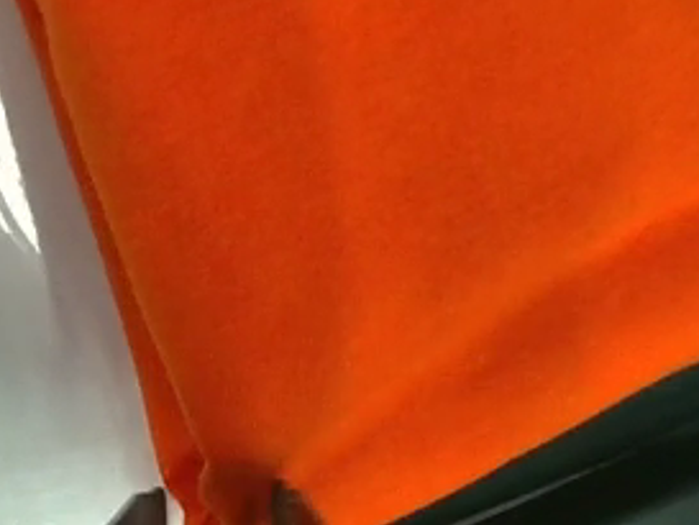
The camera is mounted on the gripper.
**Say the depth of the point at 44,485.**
about 6.1 inches

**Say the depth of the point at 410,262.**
about 6.0 inches

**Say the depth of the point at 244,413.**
about 5.7 inches

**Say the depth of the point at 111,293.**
about 5.9 inches

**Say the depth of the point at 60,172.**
about 5.5 inches

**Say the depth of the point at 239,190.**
about 5.5 inches

